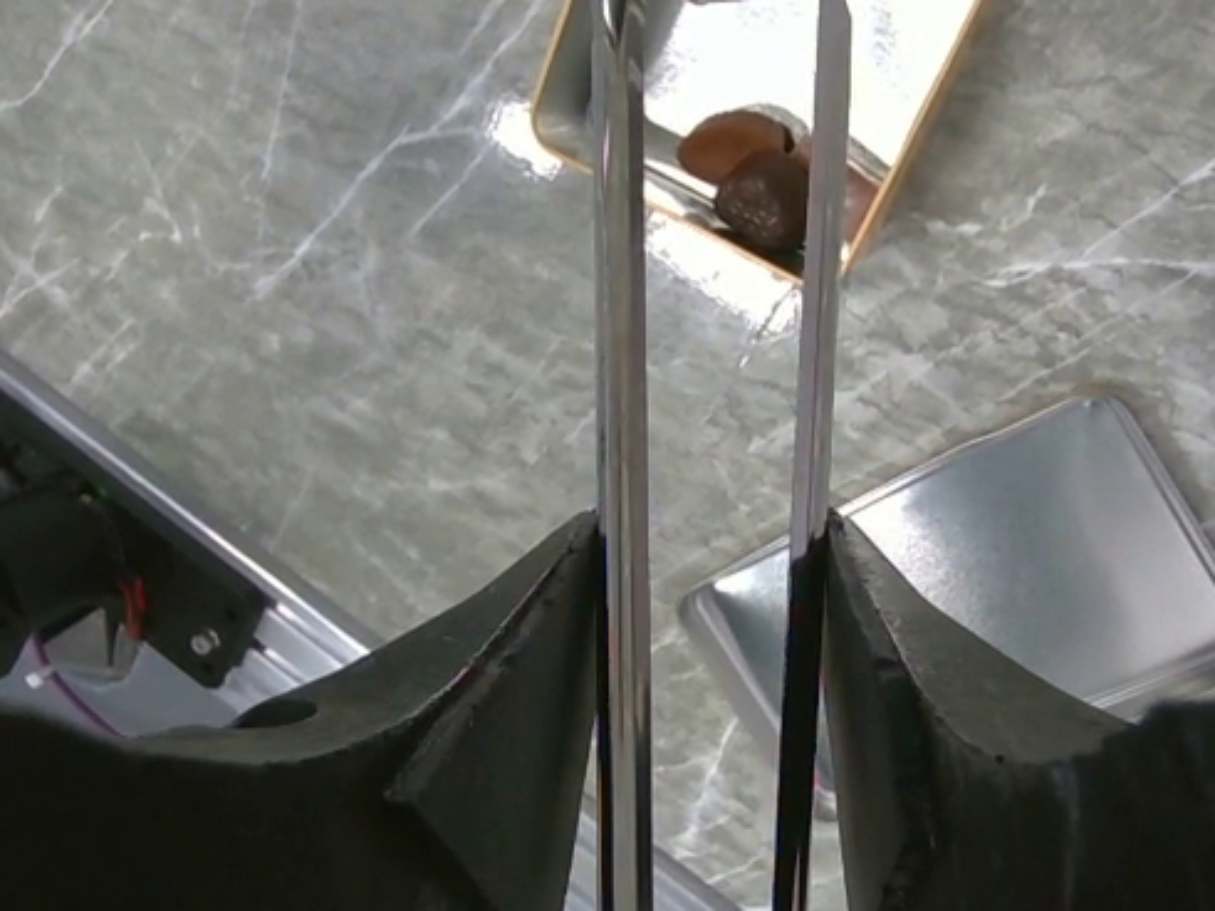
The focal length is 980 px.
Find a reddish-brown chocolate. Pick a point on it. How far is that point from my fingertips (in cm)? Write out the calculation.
Where the fingertips would meet: at (710, 534), depth ~ 14.9 cm
Reddish-brown chocolate: at (723, 139), depth ~ 32.2 cm
Ahead = object depth - fingertip depth = 32.2 - 14.9 = 17.3 cm
Right of the fingertips ~ -0.2 cm
Down from the fingertips ~ -10.9 cm
Total distance = sqrt(ahead**2 + right**2 + down**2) = sqrt(17.3**2 + (-0.2)**2 + (-10.9)**2) = 20.4 cm
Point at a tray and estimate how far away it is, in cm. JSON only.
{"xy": [741, 53], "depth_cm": 33.2}
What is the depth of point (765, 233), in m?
0.318
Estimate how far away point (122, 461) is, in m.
0.479
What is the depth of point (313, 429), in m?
0.441
